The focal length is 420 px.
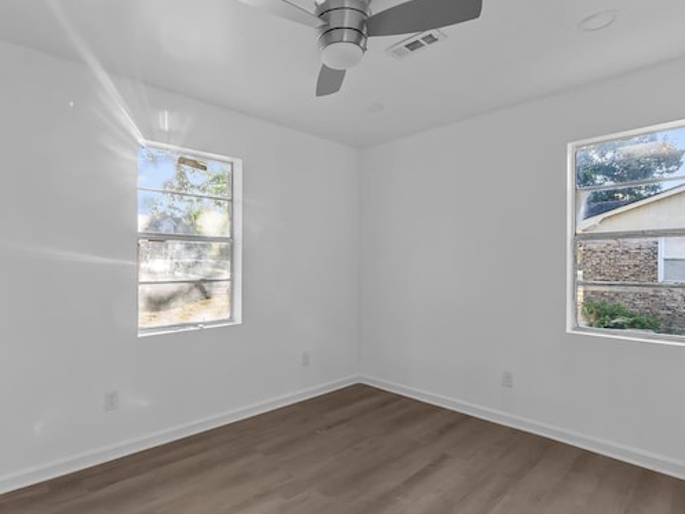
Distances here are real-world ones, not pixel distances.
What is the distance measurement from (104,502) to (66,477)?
1.51 feet

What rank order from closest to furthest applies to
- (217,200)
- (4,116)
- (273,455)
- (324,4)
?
(324,4) → (4,116) → (273,455) → (217,200)

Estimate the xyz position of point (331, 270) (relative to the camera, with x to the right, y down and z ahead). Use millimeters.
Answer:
(-128, 150, 4467)

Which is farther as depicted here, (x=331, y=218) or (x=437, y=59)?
(x=331, y=218)

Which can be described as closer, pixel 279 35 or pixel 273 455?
pixel 279 35

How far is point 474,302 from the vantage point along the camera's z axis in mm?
3836

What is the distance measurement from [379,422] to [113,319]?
2.28 meters

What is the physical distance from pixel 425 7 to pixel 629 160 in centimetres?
218

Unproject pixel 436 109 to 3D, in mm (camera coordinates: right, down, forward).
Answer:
(785, -1250, 3654)

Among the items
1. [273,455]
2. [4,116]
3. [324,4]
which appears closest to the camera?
[324,4]

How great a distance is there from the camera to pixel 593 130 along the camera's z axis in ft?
10.6

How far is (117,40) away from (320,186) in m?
2.28

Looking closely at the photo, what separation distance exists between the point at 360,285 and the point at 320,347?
88 cm

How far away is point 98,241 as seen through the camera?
280 centimetres

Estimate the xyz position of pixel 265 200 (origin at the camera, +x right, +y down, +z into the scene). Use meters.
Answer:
(-0.72, -0.52, 3.85)

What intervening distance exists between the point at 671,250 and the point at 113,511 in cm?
384

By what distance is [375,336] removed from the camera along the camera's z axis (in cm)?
462

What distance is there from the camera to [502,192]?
3676 millimetres

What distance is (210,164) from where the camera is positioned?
3.58 metres

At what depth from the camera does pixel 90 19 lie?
89.6 inches

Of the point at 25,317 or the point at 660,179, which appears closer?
the point at 25,317

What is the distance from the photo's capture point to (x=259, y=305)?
12.4 ft

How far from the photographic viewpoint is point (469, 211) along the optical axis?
153 inches
